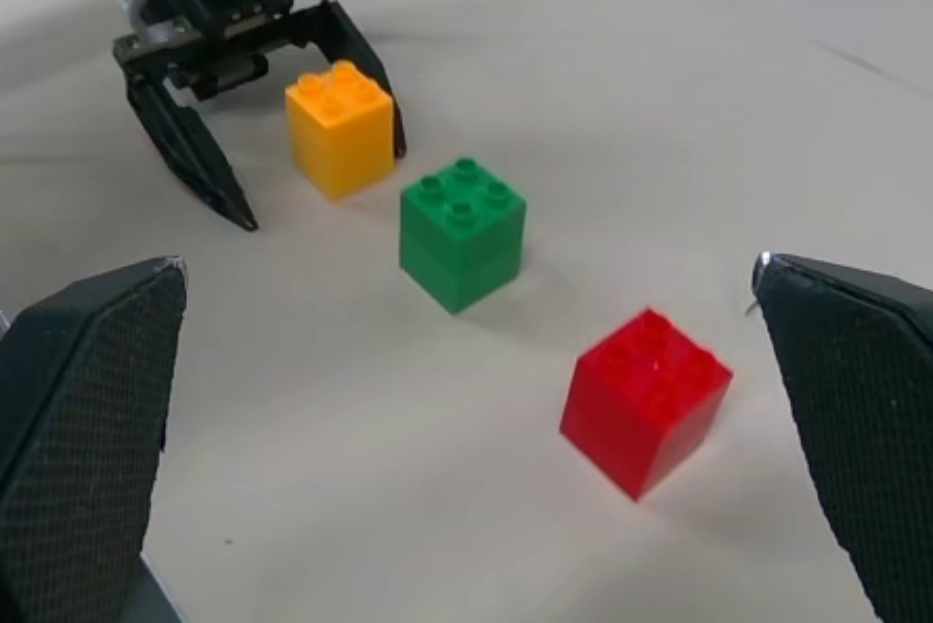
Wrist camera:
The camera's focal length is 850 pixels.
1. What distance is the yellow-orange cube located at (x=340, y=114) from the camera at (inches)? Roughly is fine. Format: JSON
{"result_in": 12}
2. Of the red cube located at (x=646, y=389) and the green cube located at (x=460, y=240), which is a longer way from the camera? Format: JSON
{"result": "green cube"}
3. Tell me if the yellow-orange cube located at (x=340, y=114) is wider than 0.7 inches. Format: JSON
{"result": true}
